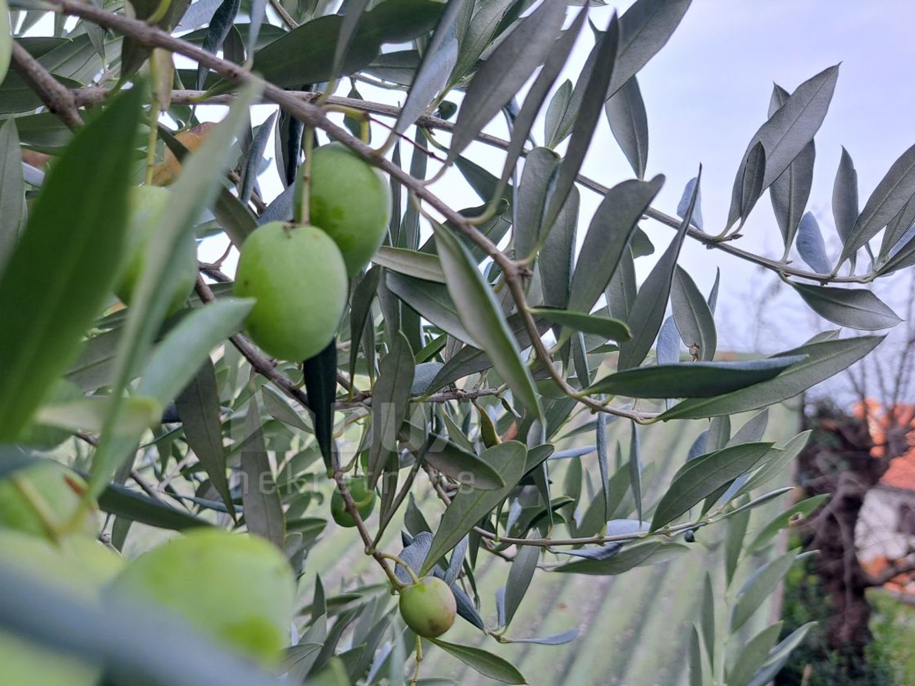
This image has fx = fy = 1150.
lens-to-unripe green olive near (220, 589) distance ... 14.3 cm
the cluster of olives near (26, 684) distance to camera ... 12.9 cm
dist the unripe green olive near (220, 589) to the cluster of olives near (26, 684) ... 2.6 cm
